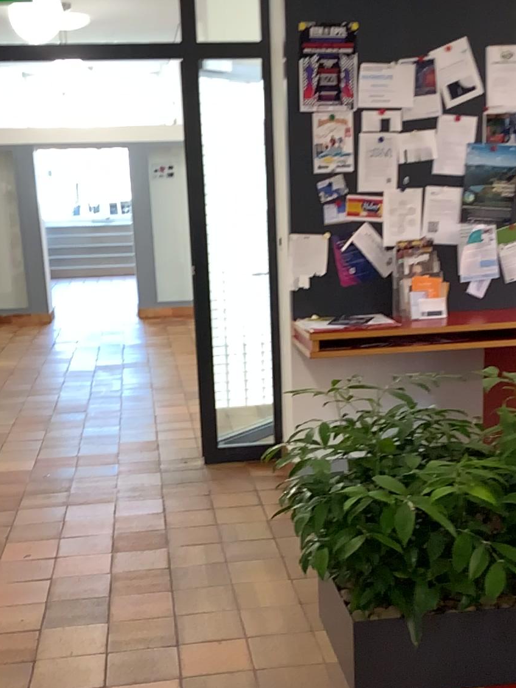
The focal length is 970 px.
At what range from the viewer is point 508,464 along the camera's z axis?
2.45m

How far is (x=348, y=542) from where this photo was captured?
2360 mm

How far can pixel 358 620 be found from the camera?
243 cm

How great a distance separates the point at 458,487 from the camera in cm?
232

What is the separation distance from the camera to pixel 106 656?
3.37 metres

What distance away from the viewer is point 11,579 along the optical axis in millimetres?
4076

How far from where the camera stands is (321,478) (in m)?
2.49

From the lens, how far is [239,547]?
440 cm
